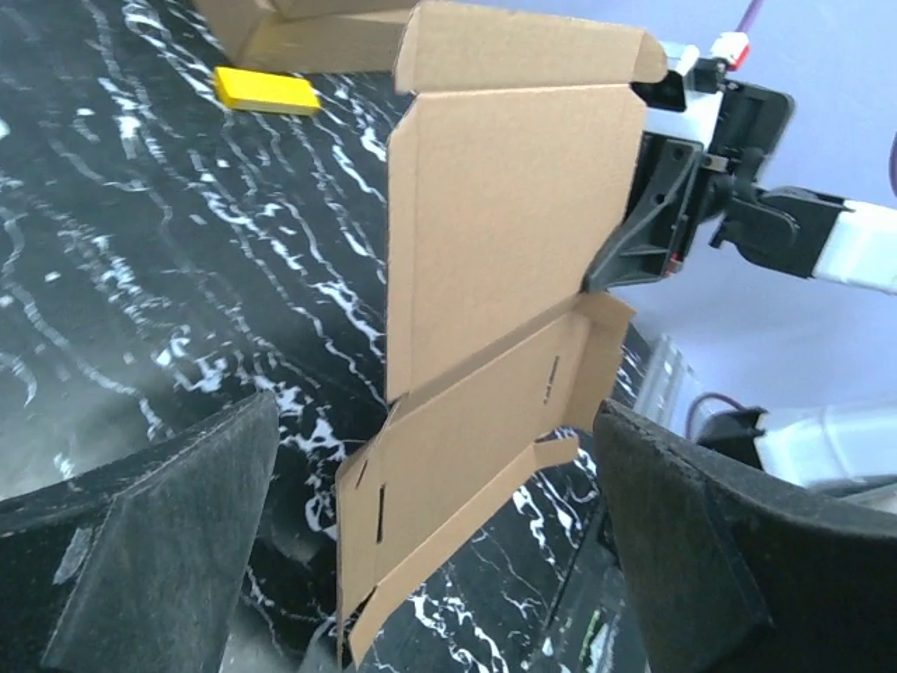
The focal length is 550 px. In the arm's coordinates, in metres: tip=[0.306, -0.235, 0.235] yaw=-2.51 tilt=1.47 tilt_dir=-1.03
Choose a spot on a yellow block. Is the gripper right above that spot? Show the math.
Yellow block: at (244, 90)
Where the gripper would land: (167, 541)
Error right in the picture ≈ -0.036 m (measured parallel to the ground, though from here the point appears right of the landing spot)
Error up in the picture ≈ 0.340 m
Picture right, in the arm's axes = (cos(yaw), sin(yaw)) = (cos(-2.51), sin(-2.51)) = (-0.807, -0.590)
Picture up, in the arm's axes = (-sin(yaw), cos(yaw)) = (0.590, -0.807)
Move = error right × picture right + error up × picture up = -0.036 × (-0.807, -0.590) + 0.340 × (0.590, -0.807) = (0.230, -0.253) m
New position = tip + move = (0.306, -0.235) + (0.230, -0.253) = (0.536, -0.488) m
Distance to move = √(0.230² + (-0.253)²) = 0.342 m
Lined up (within 0.02 m)? 0.342 ≥ 0.02, so no
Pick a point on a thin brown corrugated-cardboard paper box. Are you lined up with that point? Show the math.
Thin brown corrugated-cardboard paper box: at (515, 143)
Where the gripper would land: (167, 541)
Error right in the picture ≈ 0.047 m
Error up in the picture ≈ 0.149 m
Picture right, in the arm's axes = (cos(yaw), sin(yaw)) = (cos(-2.51), sin(-2.51)) = (-0.807, -0.590)
Picture up, in the arm's axes = (-sin(yaw), cos(yaw)) = (0.590, -0.807)
Move = error right × picture right + error up × picture up = 0.047 × (-0.807, -0.590) + 0.149 × (0.590, -0.807) = (0.050, -0.148) m
New position = tip + move = (0.306, -0.235) + (0.050, -0.148) = (0.356, -0.383) m
Distance to move = √(0.050² + (-0.148)²) = 0.156 m
Lined up (within 0.02 m)? 0.156 ≥ 0.02, so no
